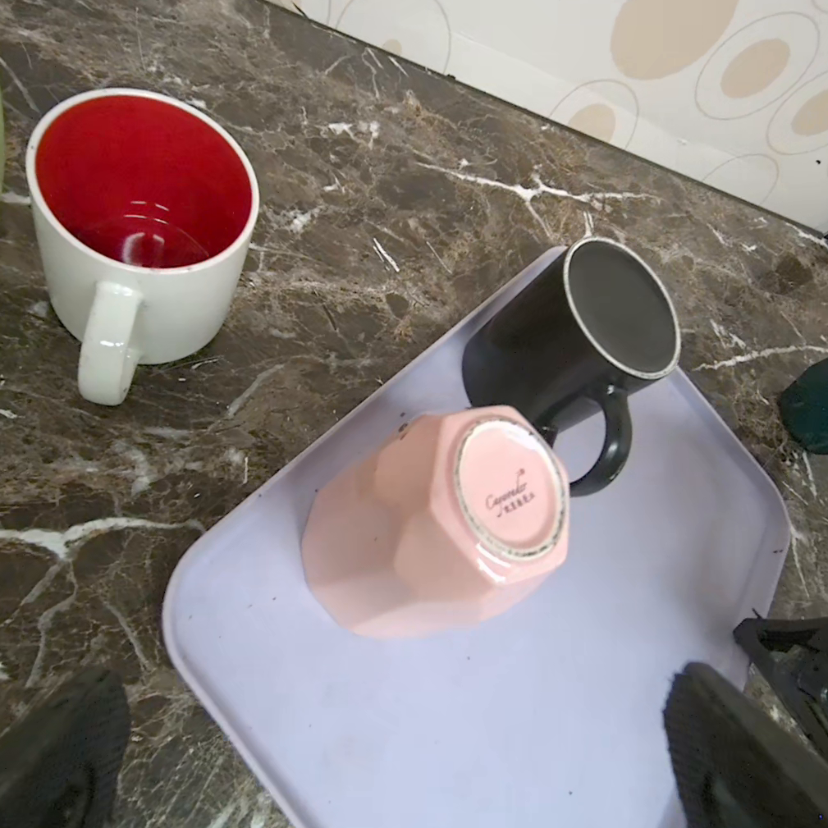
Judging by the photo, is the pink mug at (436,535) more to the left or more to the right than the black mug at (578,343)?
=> Left.
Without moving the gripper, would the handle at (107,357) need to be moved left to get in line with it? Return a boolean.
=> False
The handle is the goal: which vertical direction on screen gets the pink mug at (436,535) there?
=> Up.
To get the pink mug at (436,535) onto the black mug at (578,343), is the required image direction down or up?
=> Up.
